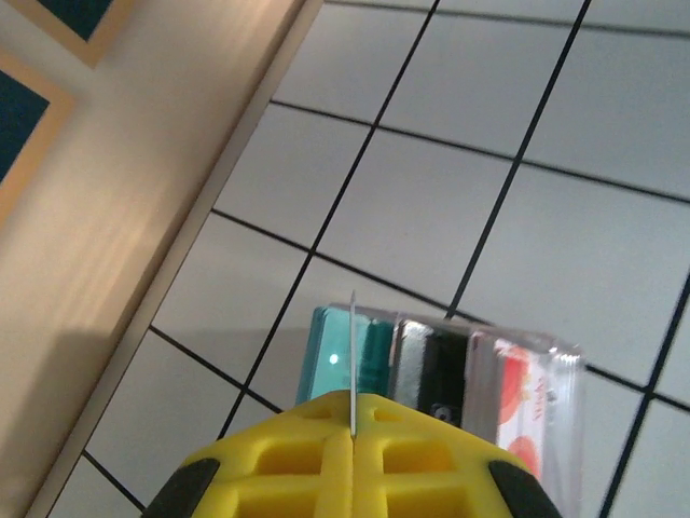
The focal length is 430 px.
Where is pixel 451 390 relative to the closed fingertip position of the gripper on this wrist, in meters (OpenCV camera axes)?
(0.047, 0.023, 0.097)

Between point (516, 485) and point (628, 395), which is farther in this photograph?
point (628, 395)

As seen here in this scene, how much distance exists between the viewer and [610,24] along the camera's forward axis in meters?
0.26

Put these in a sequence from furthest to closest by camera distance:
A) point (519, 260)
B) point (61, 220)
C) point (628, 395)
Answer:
1. point (61, 220)
2. point (519, 260)
3. point (628, 395)

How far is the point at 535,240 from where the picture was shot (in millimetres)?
240

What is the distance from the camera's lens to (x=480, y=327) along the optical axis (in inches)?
7.52

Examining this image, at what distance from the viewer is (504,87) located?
0.27m

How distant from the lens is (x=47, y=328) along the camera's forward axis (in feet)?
0.97

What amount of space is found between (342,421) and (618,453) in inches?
7.40

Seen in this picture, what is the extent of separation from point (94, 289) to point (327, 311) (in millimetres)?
212

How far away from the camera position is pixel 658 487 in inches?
7.47

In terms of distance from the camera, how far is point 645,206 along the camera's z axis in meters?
0.23

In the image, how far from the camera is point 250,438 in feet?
0.23

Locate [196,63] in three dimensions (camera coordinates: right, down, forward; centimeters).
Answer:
(-11.1, -15.0, 32.0)

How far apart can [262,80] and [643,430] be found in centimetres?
35.9

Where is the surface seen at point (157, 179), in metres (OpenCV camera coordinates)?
(-0.142, -0.063, 0.326)

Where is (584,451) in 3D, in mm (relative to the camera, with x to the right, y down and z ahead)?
(116, 91, 203)

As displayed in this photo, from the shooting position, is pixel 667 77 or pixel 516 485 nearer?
pixel 516 485

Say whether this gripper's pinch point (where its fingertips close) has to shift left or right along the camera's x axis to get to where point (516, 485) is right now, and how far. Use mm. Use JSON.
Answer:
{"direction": "right", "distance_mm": 23}

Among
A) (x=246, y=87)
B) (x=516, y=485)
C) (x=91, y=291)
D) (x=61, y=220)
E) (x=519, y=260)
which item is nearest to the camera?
(x=516, y=485)

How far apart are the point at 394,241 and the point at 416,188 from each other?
0.04m

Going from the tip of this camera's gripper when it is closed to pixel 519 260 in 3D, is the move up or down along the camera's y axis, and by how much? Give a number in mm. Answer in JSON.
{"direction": "up", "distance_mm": 35}

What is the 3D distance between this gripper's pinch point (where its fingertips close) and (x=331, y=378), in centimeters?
9.6

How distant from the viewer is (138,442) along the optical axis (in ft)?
0.96

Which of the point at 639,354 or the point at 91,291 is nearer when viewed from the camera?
the point at 639,354

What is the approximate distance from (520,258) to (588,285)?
0.120 feet

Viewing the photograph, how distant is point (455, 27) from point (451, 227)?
0.15 meters
